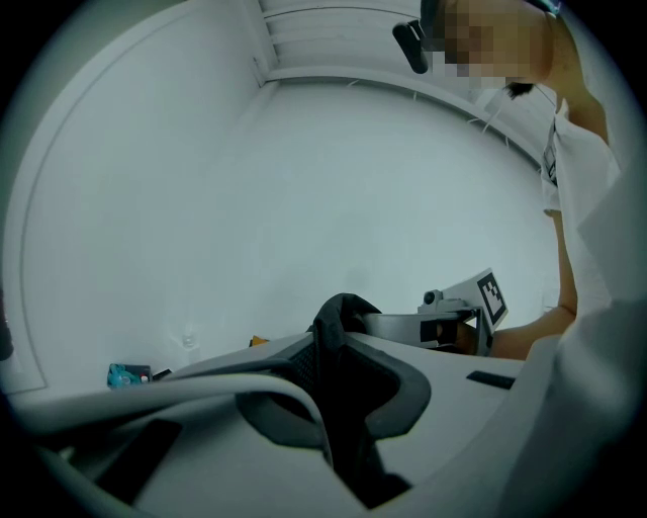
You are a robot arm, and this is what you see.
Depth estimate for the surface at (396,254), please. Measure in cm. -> 73.7
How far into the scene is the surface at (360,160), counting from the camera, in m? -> 0.819
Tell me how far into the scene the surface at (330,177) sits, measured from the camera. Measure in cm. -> 81.5
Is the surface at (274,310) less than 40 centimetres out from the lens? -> no
